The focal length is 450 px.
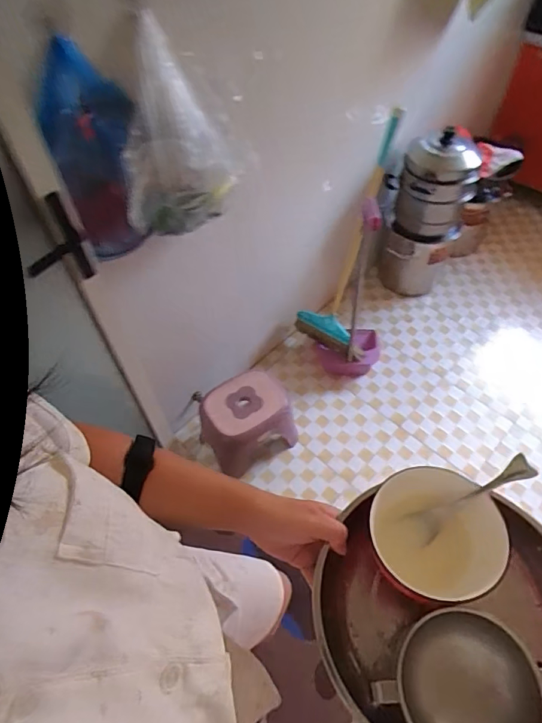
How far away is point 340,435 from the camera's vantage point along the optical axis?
1668mm

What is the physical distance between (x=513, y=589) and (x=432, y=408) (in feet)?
4.32

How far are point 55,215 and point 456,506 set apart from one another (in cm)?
74.7

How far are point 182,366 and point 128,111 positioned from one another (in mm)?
1355

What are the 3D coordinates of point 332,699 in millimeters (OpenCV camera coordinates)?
(166, 909, 1208)

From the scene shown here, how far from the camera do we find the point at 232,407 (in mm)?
1475

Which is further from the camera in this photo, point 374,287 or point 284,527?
point 374,287

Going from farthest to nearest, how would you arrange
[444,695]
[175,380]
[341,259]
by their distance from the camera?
[175,380] > [341,259] > [444,695]

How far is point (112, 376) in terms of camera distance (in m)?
1.08

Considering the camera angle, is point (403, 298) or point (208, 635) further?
point (403, 298)

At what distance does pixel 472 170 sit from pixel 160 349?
4.741ft

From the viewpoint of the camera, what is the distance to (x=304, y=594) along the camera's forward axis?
1381 mm

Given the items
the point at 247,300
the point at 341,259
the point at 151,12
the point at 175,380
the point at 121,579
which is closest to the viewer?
the point at 121,579

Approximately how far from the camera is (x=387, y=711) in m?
0.39

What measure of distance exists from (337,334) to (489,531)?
1.29 metres

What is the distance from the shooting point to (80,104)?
815mm

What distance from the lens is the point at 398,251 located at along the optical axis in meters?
1.86

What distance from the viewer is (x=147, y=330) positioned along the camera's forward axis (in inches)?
79.62

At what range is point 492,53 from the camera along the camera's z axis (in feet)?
5.53

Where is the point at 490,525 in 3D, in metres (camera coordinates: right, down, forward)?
(0.222, 0.165, 0.453)

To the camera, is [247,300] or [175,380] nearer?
[247,300]

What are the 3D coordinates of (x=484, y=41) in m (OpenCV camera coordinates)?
(0.765, -1.146, 1.611)

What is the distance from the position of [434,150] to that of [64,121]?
1.26m
